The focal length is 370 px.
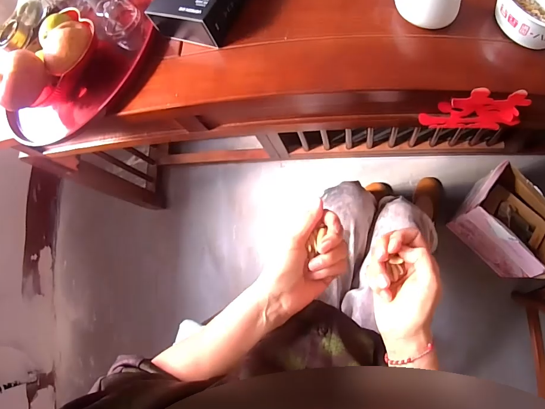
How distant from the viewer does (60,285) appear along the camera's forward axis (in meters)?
1.220

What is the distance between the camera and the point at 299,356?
37.2 centimetres

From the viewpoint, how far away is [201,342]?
1.294ft

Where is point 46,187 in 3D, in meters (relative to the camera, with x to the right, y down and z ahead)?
(-0.884, -0.066, 1.236)

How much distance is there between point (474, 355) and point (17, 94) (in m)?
1.250

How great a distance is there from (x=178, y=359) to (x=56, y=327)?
110.9cm

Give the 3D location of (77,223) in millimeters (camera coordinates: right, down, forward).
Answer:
(-749, 73, 1264)

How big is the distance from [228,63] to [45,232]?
1.180m

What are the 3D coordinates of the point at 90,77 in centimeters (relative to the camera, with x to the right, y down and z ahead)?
(-29.4, -20.4, 51.6)

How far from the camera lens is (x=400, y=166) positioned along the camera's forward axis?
1056 mm

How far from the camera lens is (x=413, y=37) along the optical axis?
1.300 feet

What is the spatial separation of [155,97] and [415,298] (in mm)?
397

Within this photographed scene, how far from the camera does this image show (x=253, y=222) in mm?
1131

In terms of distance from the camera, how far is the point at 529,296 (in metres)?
0.877

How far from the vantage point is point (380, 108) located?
646mm

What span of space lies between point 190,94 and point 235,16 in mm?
126

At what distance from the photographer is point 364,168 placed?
3.574 ft
